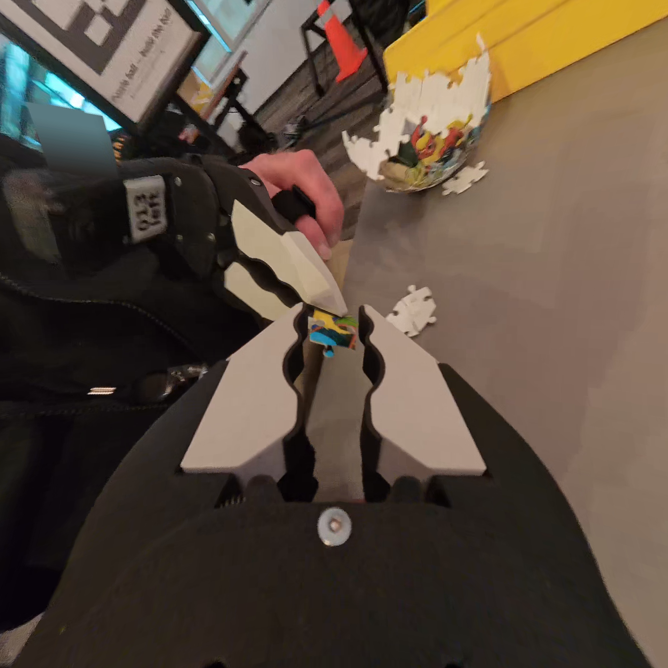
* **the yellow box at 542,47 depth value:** 24.5 cm
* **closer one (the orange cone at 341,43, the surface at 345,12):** the orange cone at 341,43
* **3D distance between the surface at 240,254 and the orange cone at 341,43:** 351.0 cm
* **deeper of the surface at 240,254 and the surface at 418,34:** the surface at 418,34
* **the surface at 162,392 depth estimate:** 24.9 cm
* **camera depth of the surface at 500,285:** 20.6 cm
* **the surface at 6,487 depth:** 17.3 cm
